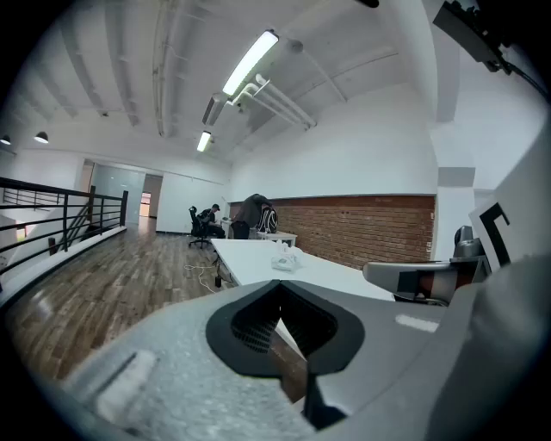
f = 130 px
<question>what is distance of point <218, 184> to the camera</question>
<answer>roughly 4.57 m</answer>
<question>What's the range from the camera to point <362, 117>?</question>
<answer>roughly 1.33 m</answer>
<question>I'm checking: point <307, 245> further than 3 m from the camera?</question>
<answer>nope</answer>
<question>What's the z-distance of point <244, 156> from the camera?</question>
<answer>roughly 4.09 m</answer>
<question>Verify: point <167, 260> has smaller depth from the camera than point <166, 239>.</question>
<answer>yep</answer>
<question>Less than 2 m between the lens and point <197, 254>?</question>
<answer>nope</answer>
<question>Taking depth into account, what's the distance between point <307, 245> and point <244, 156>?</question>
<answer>roughly 3.64 m</answer>
